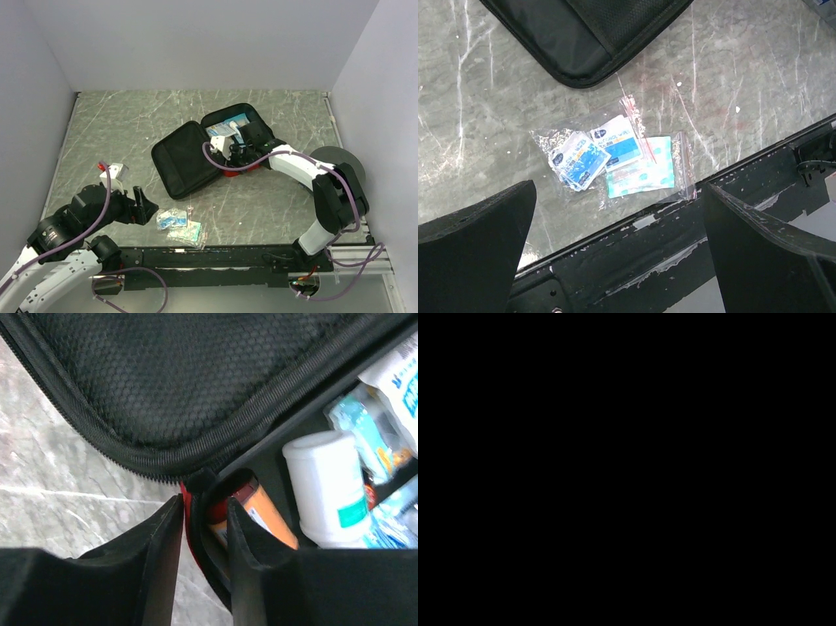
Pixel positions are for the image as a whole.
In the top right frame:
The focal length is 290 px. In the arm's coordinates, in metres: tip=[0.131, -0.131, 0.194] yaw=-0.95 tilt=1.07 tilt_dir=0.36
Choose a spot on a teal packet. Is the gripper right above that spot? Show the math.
Teal packet: pixel (644, 167)
Where the gripper would land: (550, 188)
Error right in the image: about 0.110 m
Error up in the image: about 0.027 m
Image right, in the arm's axes = (cos(yaw), sin(yaw)) = (cos(-0.95), sin(-0.95)) = (0.582, -0.813)
Image up, in the arm's axes = (-sin(yaw), cos(yaw)) = (0.813, 0.582)
Move = error right * image right + error up * image up = 0.110 * (0.582, -0.813) + 0.027 * (0.813, 0.582) = (0.086, -0.074) m
Target = tip + move = (0.131, -0.131) + (0.086, -0.074) = (0.217, -0.205) m
Length of the move = sqrt(0.086^2 + (-0.074)^2) = 0.113 m
Lined up (within 0.02 m)? 0.113 >= 0.02, so no
